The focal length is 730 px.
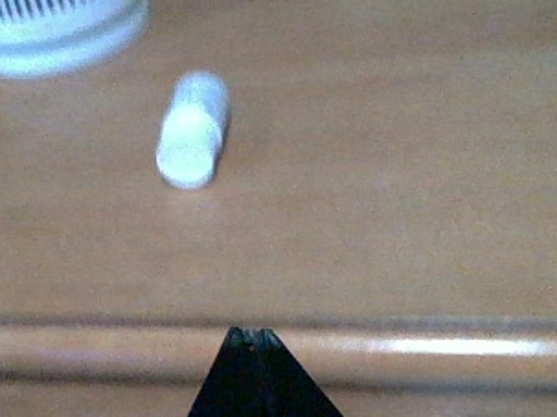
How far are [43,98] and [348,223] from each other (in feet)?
0.77

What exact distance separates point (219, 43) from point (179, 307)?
244 mm

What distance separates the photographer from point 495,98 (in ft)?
1.25

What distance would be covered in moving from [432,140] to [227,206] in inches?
4.07

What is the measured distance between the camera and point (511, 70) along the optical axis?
1.318 ft

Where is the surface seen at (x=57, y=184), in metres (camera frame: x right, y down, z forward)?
(-0.112, -0.012, 0.363)

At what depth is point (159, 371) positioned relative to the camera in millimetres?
280

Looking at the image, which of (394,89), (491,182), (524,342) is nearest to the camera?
(524,342)

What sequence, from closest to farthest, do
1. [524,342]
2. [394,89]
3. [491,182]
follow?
[524,342] < [491,182] < [394,89]

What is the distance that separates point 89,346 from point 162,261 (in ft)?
0.16

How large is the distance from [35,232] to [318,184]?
0.438 feet

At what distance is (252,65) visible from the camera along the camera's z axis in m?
0.45

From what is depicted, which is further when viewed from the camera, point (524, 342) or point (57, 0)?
point (57, 0)

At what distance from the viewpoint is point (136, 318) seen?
283 millimetres

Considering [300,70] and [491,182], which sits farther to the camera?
[300,70]

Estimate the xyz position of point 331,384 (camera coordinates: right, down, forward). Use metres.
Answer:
(0.019, 0.066, 0.279)

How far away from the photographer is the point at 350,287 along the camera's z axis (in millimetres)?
284

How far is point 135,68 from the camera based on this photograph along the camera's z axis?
0.46 metres

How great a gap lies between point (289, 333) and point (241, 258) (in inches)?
1.84

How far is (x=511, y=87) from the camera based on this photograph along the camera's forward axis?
1.278 feet

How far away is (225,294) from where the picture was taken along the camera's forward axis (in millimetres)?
287

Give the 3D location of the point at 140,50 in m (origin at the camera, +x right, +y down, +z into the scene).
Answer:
(-0.094, -0.107, 0.487)
